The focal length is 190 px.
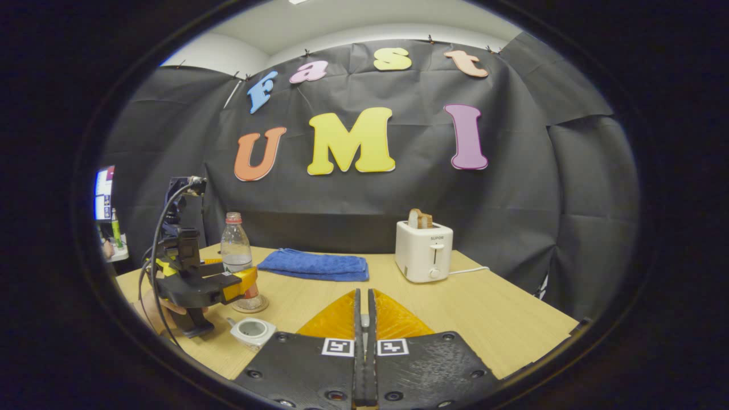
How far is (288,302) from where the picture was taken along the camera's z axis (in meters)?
0.336

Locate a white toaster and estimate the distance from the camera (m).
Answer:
(424, 253), 0.431 m

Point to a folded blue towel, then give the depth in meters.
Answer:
(313, 265), 0.527 meters

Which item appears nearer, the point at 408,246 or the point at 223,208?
the point at 408,246

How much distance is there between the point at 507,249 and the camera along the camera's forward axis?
1.828ft

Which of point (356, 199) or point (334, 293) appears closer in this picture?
point (334, 293)

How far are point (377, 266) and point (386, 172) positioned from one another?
15.01 inches

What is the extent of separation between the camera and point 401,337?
7.1 cm

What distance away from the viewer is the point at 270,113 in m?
0.755

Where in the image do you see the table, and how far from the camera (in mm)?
(484, 307), 275 mm

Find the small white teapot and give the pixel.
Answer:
(252,330)

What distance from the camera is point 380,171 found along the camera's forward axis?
26.01 inches

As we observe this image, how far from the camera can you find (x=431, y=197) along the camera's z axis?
0.631 m

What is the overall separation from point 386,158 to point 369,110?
0.257m

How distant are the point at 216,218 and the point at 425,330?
1.112m

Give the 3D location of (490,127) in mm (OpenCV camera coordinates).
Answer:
(490, -368, 528)

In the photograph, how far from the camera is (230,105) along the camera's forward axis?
2.589ft

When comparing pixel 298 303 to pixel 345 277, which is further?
pixel 345 277

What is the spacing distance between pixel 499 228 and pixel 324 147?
0.791 metres

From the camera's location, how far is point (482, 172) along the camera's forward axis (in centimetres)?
56.8

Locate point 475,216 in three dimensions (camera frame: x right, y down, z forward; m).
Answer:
(0.411, 0.030, 0.604)
